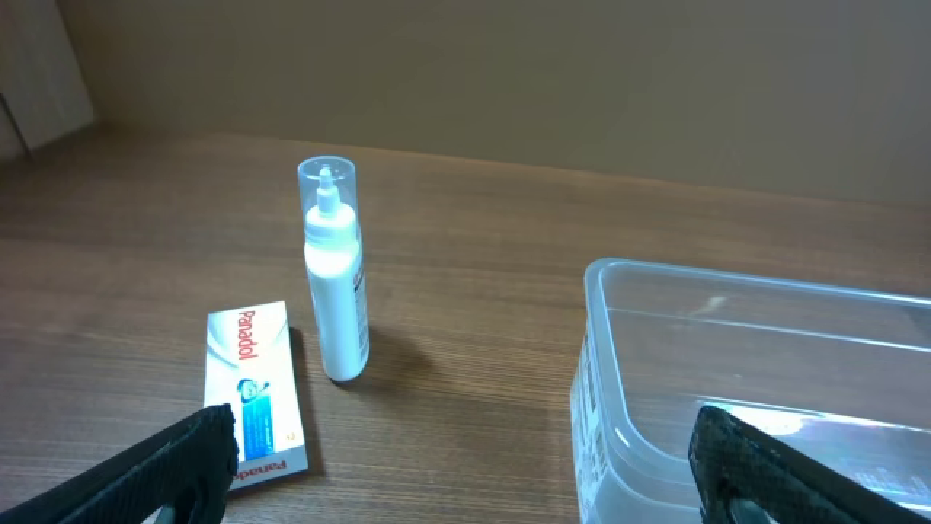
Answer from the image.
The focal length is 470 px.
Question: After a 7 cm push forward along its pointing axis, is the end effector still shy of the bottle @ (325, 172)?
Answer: yes

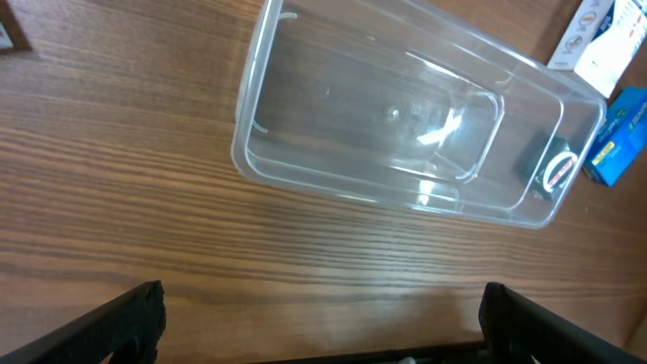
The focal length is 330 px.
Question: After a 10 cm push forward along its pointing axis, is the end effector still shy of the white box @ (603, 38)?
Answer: yes

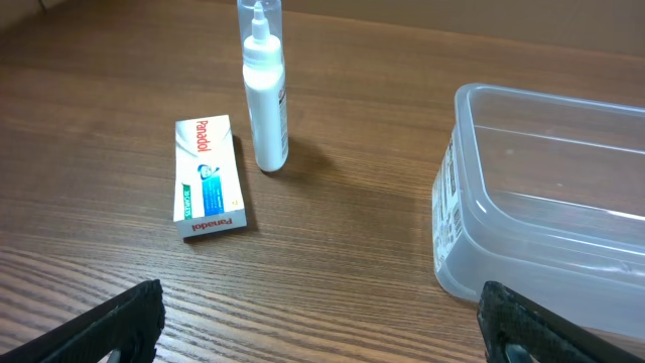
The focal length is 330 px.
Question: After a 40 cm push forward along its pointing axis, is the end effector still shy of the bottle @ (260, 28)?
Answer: no

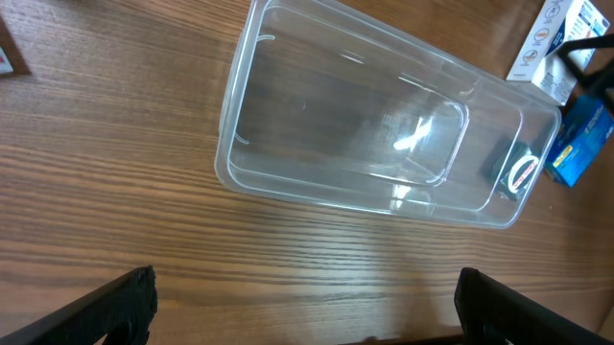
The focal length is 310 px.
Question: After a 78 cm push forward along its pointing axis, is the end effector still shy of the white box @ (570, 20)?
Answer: no

